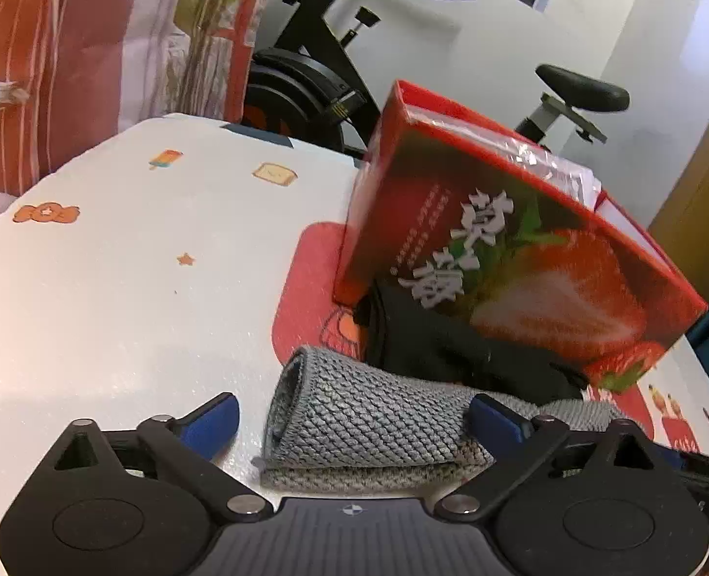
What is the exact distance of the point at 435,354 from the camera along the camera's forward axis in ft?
0.658

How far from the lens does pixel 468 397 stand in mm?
144

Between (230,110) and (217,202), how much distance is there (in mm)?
436

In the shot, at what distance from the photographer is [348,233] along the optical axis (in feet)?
0.888

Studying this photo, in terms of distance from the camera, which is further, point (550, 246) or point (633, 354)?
point (633, 354)

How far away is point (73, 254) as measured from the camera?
189 millimetres

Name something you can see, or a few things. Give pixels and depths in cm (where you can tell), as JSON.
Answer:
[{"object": "red-and-white curtain", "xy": [67, 70]}, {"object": "exercise bike", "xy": [320, 79], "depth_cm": 71.2}]

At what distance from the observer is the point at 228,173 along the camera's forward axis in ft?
1.077

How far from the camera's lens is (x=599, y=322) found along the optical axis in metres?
0.226

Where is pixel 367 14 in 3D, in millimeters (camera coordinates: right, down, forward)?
(28, -592, 623)

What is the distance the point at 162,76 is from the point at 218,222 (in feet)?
0.929

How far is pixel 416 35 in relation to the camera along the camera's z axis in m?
0.862

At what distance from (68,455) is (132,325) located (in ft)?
0.399

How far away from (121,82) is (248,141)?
17.6 cm

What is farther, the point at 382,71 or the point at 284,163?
the point at 382,71

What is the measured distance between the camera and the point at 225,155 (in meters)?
0.356

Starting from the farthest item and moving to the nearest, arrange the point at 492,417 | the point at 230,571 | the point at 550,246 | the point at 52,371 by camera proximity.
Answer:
the point at 550,246, the point at 52,371, the point at 492,417, the point at 230,571

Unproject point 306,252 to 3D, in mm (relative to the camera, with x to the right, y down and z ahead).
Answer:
(-36, -27, 272)
